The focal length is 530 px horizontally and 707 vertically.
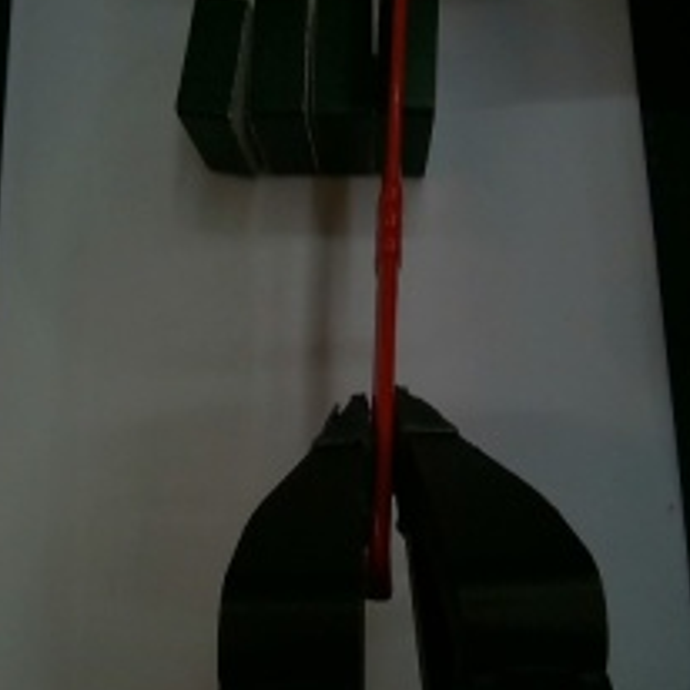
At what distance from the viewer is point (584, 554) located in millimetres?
75

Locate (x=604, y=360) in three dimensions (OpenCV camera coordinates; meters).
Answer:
(0.100, 0.004, 0.199)

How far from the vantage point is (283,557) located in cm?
7.6

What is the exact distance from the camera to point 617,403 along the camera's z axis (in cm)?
19.7

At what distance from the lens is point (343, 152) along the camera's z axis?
0.666ft

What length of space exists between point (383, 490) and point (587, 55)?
0.585 ft

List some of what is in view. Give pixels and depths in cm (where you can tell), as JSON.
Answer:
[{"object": "blade", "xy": [393, 182]}, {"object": "roll", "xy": [306, 82], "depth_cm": 18.6}]

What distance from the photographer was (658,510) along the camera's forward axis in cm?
19.1

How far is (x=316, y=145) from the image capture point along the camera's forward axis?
200 millimetres

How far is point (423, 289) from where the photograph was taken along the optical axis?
0.680 feet

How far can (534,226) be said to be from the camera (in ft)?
0.68

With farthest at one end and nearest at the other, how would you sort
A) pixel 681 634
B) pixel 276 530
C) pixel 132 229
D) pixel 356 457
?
1. pixel 132 229
2. pixel 681 634
3. pixel 356 457
4. pixel 276 530

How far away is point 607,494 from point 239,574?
166 mm

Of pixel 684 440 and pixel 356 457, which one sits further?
pixel 684 440

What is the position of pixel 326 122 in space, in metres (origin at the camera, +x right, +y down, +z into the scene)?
(-0.007, -0.059, 0.189)

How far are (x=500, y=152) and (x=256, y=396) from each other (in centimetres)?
12.2

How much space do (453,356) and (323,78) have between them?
0.09 m

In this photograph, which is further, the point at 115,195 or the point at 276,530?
the point at 115,195
